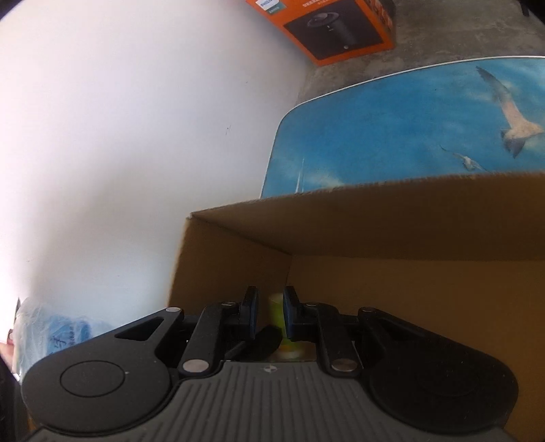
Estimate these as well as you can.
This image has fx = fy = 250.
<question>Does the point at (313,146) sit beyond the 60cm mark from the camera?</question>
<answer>no</answer>
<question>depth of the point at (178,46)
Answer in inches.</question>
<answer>25.8in</answer>
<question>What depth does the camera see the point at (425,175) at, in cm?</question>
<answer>16.7cm</answer>
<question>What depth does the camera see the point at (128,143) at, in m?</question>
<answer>0.609m</answer>
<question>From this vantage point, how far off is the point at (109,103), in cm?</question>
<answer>54.5cm</answer>
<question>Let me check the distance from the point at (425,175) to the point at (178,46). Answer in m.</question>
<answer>0.882m</answer>
